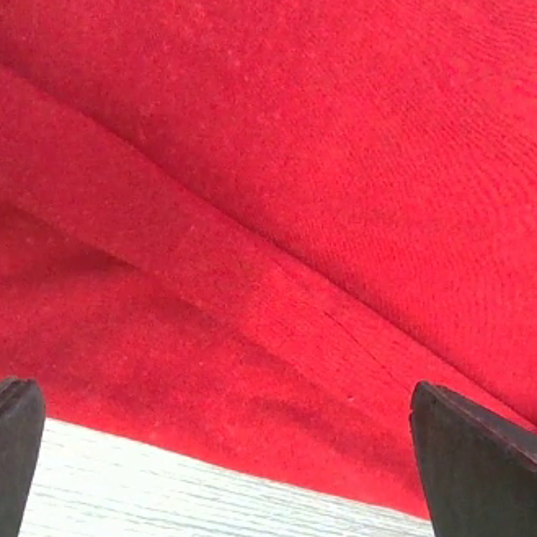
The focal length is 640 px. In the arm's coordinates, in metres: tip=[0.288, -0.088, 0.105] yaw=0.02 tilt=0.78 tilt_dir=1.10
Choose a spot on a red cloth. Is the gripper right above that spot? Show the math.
Red cloth: pixel (229, 181)
Going straight down, the gripper lands at: (122, 321)
Error right in the picture ≈ 0.041 m
Error up in the picture ≈ 0.048 m
Picture right, in the arm's axes = (cos(yaw), sin(yaw)) = (cos(0.02), sin(0.02)) = (1.000, 0.020)
Picture up, in the arm's axes = (-sin(yaw), cos(yaw)) = (-0.020, 1.000)
Move = error right × picture right + error up × picture up = 0.041 × (1.000, 0.020) + 0.048 × (-0.020, 1.000) = (0.040, 0.049) m
Goal = tip + move = (0.288, -0.088) + (0.040, 0.049) = (0.328, -0.039) m
Distance to move = √(0.040² + 0.049²) = 0.063 m
Lined up (within 0.02 m)? 0.063 ≥ 0.02, so no
